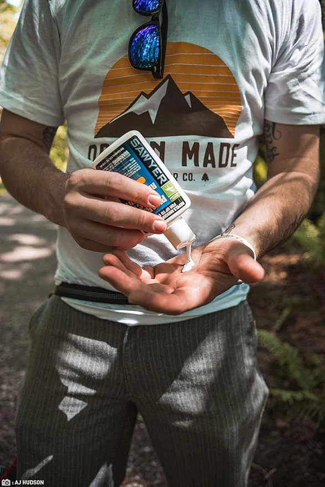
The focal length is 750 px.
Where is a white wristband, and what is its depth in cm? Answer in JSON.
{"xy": [239, 240], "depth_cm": 82.3}
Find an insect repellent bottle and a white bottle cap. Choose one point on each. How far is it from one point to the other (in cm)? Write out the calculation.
Insect repellent bottle: pixel (151, 175), depth ≈ 82.7 cm
White bottle cap: pixel (179, 234), depth ≈ 84.9 cm
Gap across the image ≈ 7.1 cm
Depth gap = 84.9 - 82.7 = 2.2 cm
Straight-line distance = sqrt(gap across the image^2 + depth gap^2) = sqrt(7.1^2 + 2.2^2) = 7.4 cm
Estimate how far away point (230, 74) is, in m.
0.879
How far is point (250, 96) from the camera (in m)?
0.895
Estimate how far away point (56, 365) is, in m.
0.915
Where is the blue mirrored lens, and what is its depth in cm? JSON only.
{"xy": [145, 47], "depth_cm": 85.7}
